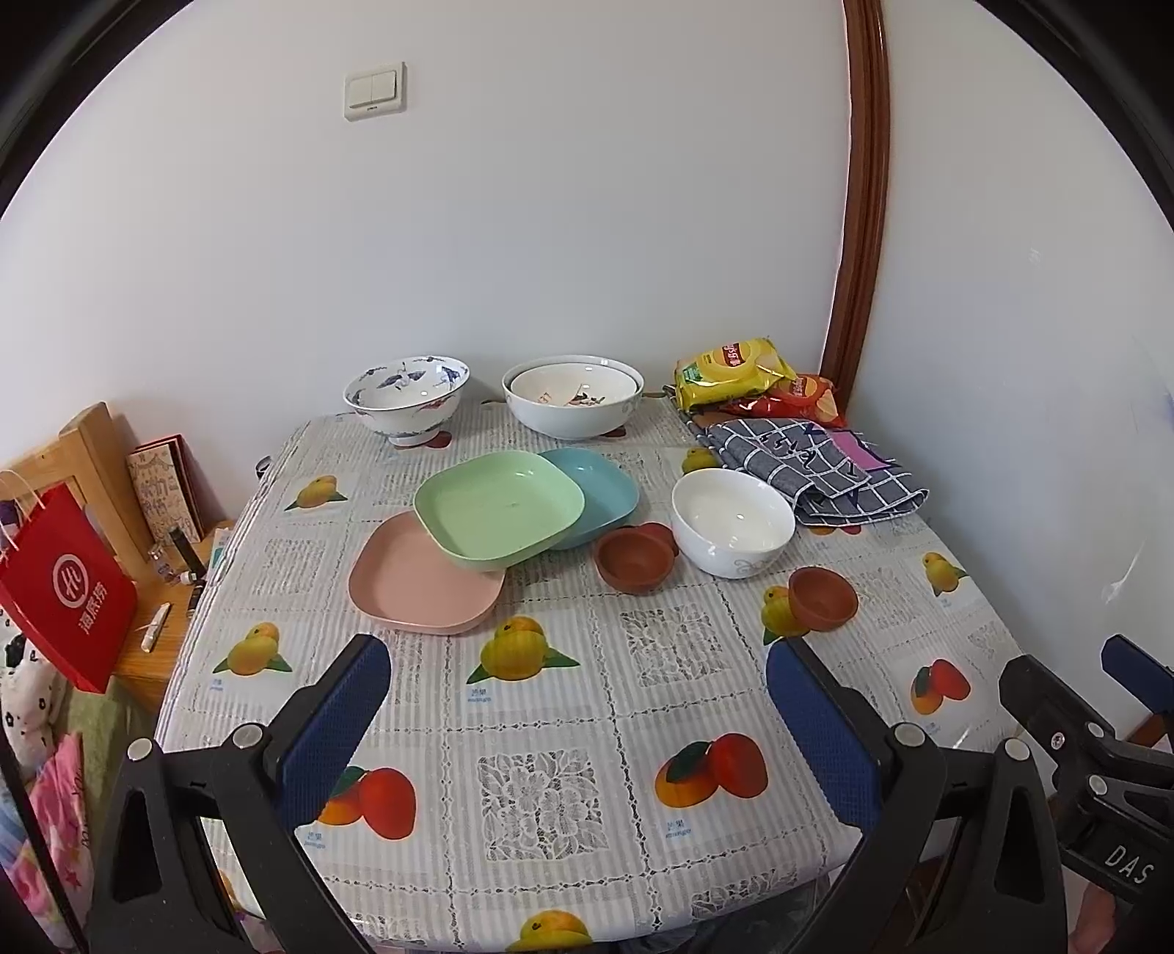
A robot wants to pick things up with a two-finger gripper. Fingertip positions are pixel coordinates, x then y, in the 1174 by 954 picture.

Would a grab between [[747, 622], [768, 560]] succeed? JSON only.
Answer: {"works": false, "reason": "misses"}

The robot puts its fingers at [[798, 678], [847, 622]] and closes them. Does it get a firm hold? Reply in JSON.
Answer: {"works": false, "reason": "finger_hits_object"}

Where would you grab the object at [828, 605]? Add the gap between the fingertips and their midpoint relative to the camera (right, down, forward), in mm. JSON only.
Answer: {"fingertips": [[773, 608], [856, 621]], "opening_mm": 89, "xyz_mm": [219, 96, 370]}

